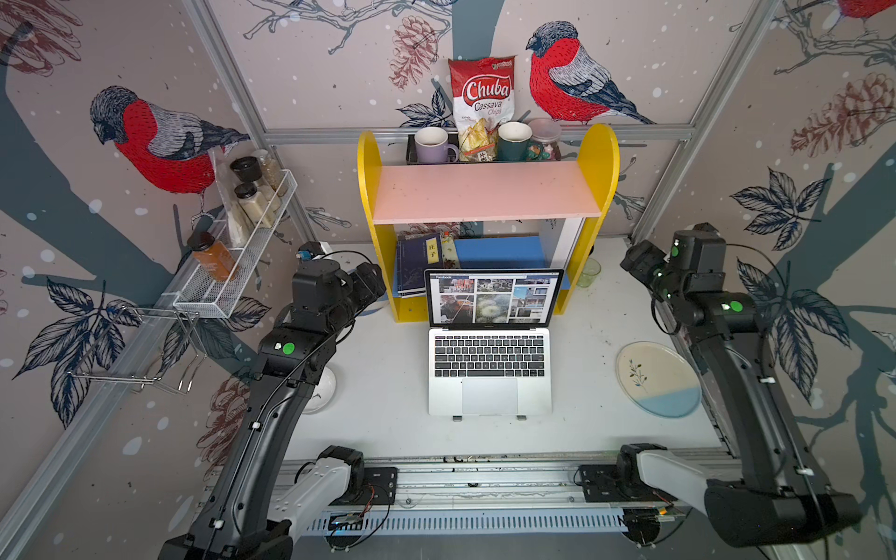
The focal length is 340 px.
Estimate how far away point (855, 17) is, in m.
0.58
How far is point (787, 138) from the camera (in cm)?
69.3
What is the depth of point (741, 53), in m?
0.78
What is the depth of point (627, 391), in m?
0.87
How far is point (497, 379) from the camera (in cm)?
84.2
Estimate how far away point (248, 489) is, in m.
0.38
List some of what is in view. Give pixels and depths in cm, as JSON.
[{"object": "red Chuba chips bag", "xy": [482, 88], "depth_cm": 79.4}, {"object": "orange spice jar", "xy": [210, 254], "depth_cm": 66.3}, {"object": "dark green mug", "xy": [513, 141], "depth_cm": 80.9}, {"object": "metal hook rail", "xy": [141, 347], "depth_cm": 56.8}, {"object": "lilac mug", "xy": [432, 146], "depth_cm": 82.4}, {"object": "white wire spice rack", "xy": [209, 288], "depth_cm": 71.1}]
